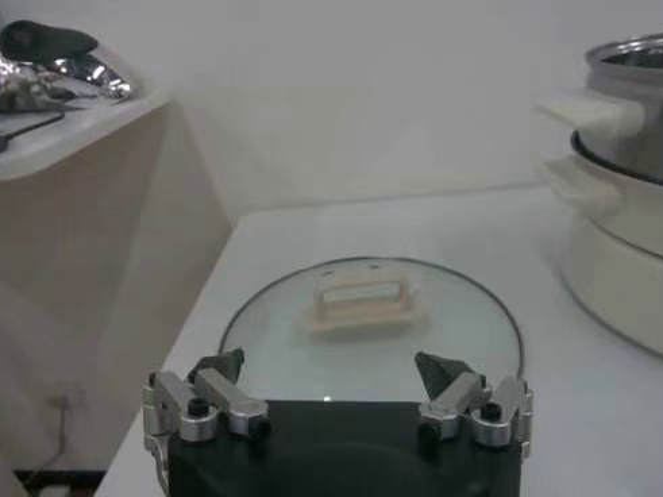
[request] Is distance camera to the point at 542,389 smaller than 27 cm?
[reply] no
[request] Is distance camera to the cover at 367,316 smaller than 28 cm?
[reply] no
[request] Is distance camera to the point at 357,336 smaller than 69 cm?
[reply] yes
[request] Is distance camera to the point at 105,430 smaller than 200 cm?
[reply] yes
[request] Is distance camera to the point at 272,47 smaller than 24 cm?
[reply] no
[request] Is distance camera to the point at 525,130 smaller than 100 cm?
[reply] yes
